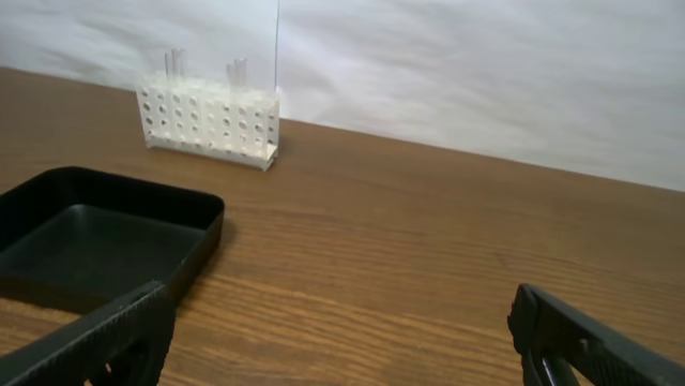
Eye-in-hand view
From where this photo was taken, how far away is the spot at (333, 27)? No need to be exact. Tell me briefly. The spot at (333, 27) sits about 55 cm away.
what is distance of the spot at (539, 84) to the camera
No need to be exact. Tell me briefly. 55 cm or so.
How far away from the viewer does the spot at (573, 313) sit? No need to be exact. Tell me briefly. Its depth is about 8 cm.
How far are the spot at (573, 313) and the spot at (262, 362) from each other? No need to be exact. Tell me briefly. About 23 cm apart.
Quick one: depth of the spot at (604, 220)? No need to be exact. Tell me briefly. Around 50 cm.
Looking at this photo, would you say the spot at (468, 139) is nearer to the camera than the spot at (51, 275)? No.
